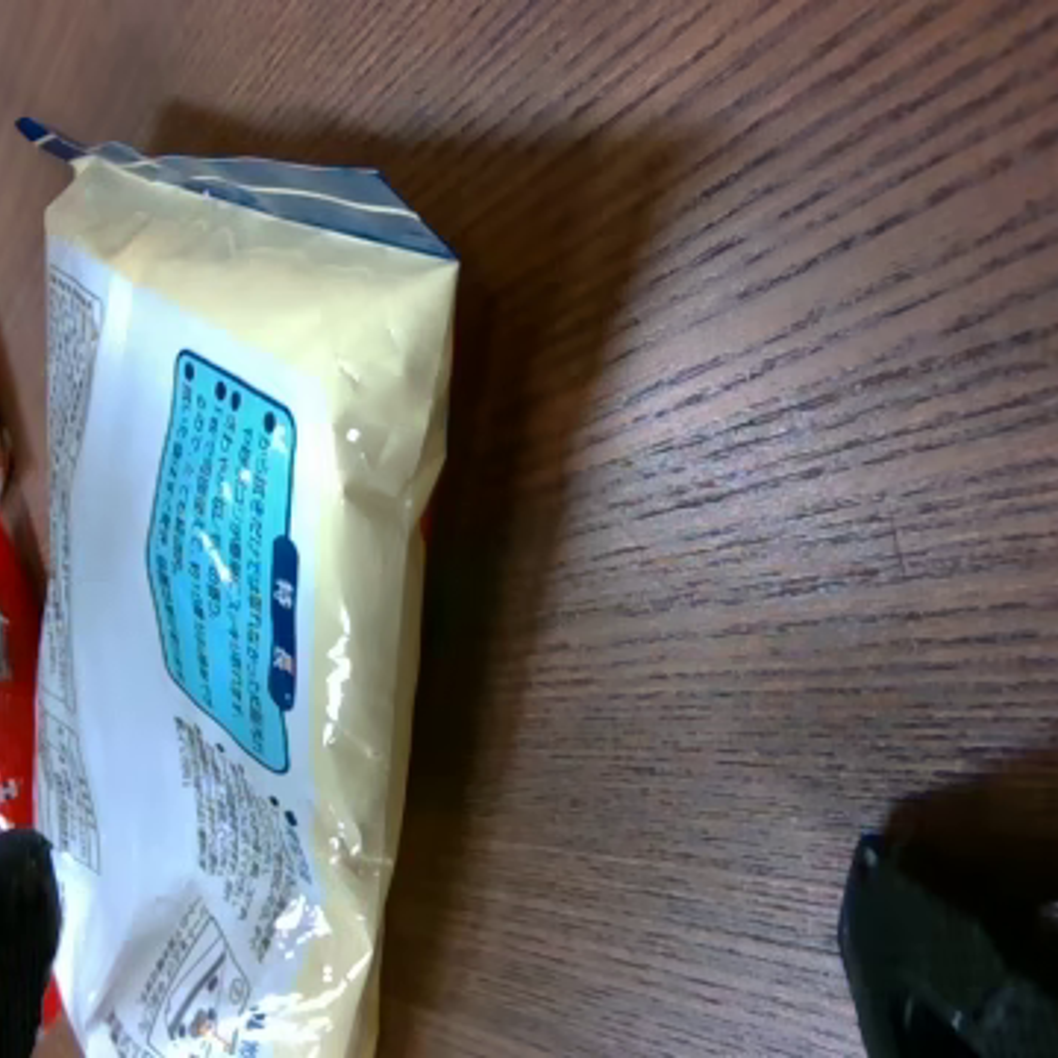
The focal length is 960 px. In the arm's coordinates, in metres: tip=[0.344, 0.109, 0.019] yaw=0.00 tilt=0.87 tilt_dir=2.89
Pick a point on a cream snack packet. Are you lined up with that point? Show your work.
Cream snack packet: at (248, 274)
Going straight down, the gripper lands at: (665, 768)
Error right in the image: about -0.055 m
Error up in the image: about 0.059 m
Image right, in the arm's axes = (cos(yaw), sin(yaw)) = (cos(0.00), sin(0.00)) = (1.000, 0.000)
Image up, in the arm's axes = (-sin(yaw), cos(yaw)) = (0.000, 1.000)
Move = error right * image right + error up * image up = -0.055 * (1.000, 0.000) + 0.059 * (0.000, 1.000) = (-0.055, 0.059) m
New position = tip + move = (0.344, 0.109) + (-0.055, 0.059) = (0.289, 0.168) m
Length of the move = sqrt((-0.055)^2 + 0.059^2) = 0.081 m
Lined up (within 0.02 m)? 0.081 >= 0.02, so no
